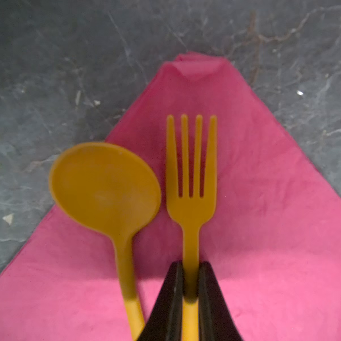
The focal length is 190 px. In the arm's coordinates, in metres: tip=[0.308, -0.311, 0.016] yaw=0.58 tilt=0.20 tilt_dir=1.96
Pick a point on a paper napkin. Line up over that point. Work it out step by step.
Paper napkin: pixel (282, 236)
Going straight down, the gripper lands at: (187, 275)
Offset right in the picture: about 0.046 m
Offset up in the picture: about 0.018 m
Picture right, in the arm's axes = (cos(yaw), sin(yaw)) = (cos(0.58), sin(0.58)) = (0.836, 0.548)
Picture up, in the arm's axes = (-sin(yaw), cos(yaw)) = (-0.548, 0.836)
Move = offset right * picture right + offset up * picture up = 0.046 * (0.836, 0.548) + 0.018 * (-0.548, 0.836) = (0.029, 0.040) m
Target = tip + move = (0.308, -0.311) + (0.029, 0.040) = (0.337, -0.271) m
Distance to move = sqrt(0.029^2 + 0.040^2) = 0.049 m
Lined up before moving (within 0.02 m)? 0.049 >= 0.02, so no
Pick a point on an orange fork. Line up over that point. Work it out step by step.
Orange fork: pixel (191, 206)
Going straight down, the gripper lands at: (187, 275)
Offset right in the picture: about 0.001 m
Offset up in the picture: about 0.035 m
Picture right, in the arm's axes = (cos(yaw), sin(yaw)) = (cos(0.58), sin(0.58)) = (0.836, 0.548)
Picture up, in the arm's axes = (-sin(yaw), cos(yaw)) = (-0.548, 0.836)
Move = offset right * picture right + offset up * picture up = 0.001 * (0.836, 0.548) + 0.035 * (-0.548, 0.836) = (-0.018, 0.030) m
Target = tip + move = (0.308, -0.311) + (-0.018, 0.030) = (0.290, -0.281) m
Distance to move = sqrt((-0.018)^2 + 0.030^2) = 0.035 m
Lined up before moving (within 0.02 m)? 0.035 >= 0.02, so no
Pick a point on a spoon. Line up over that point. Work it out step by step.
Spoon: pixel (105, 186)
Going straight down, the gripper lands at: (187, 275)
Offset right in the picture: about -0.033 m
Offset up in the picture: about 0.047 m
Picture right, in the arm's axes = (cos(yaw), sin(yaw)) = (cos(0.58), sin(0.58)) = (0.836, 0.548)
Picture up, in the arm's axes = (-sin(yaw), cos(yaw)) = (-0.548, 0.836)
Move = offset right * picture right + offset up * picture up = -0.033 * (0.836, 0.548) + 0.047 * (-0.548, 0.836) = (-0.053, 0.021) m
Target = tip + move = (0.308, -0.311) + (-0.053, 0.021) = (0.255, -0.290) m
Distance to move = sqrt((-0.053)^2 + 0.021^2) = 0.057 m
Lined up before moving (within 0.02 m)? 0.057 >= 0.02, so no
